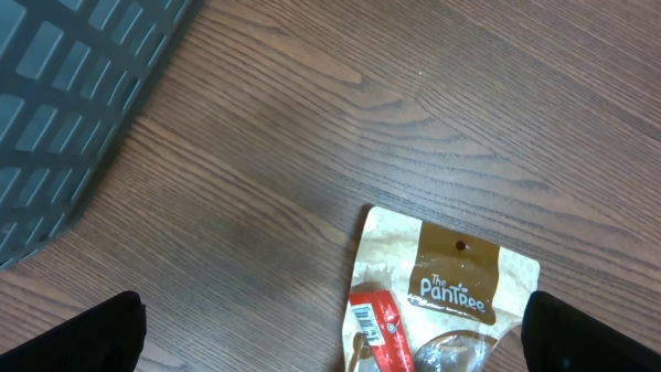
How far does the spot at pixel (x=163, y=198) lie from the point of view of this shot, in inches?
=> about 11.7 in
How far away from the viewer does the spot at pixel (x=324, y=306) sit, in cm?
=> about 30.2 cm
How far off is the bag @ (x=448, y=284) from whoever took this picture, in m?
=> about 0.288 m
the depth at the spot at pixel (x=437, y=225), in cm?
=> about 30.4 cm
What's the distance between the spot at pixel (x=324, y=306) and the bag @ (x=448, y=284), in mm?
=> about 103 mm
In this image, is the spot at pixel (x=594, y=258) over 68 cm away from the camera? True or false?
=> false
